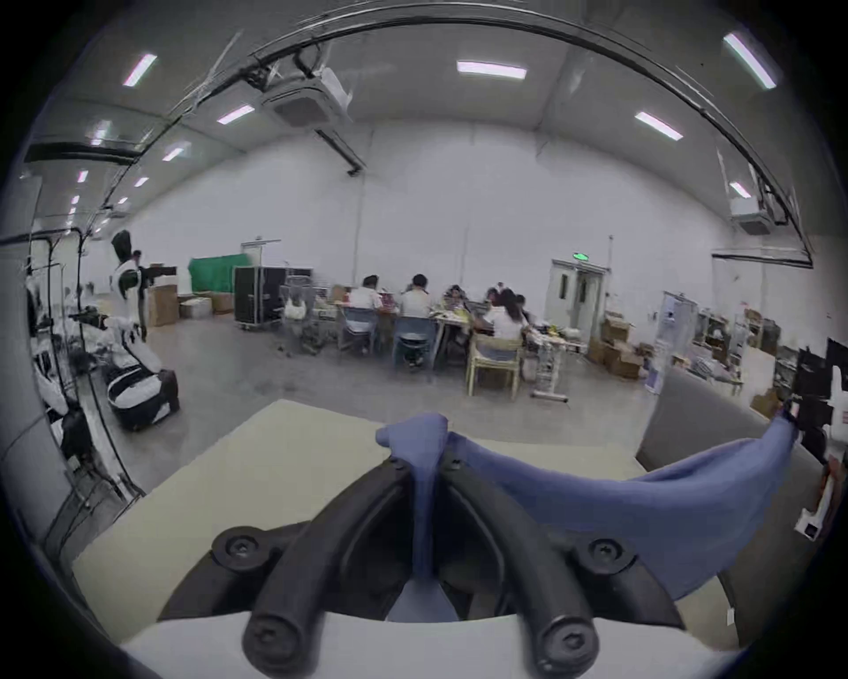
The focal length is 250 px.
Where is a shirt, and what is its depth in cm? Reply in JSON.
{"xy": [508, 329], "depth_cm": 259.3}
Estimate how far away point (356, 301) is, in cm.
316.9
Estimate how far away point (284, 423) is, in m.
1.04
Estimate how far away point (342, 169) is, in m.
5.21
